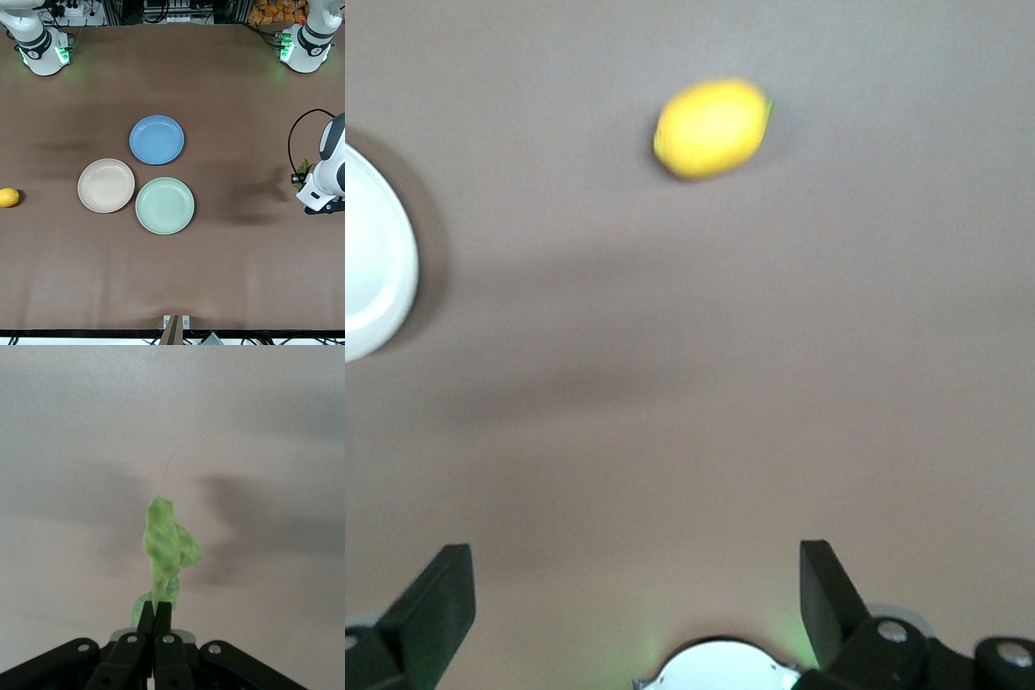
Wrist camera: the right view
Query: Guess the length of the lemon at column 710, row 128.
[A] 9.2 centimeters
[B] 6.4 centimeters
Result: [A] 9.2 centimeters
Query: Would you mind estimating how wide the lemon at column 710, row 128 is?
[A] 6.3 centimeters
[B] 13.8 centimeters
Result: [A] 6.3 centimeters
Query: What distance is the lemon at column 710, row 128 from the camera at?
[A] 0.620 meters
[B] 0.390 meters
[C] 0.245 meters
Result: [B] 0.390 meters
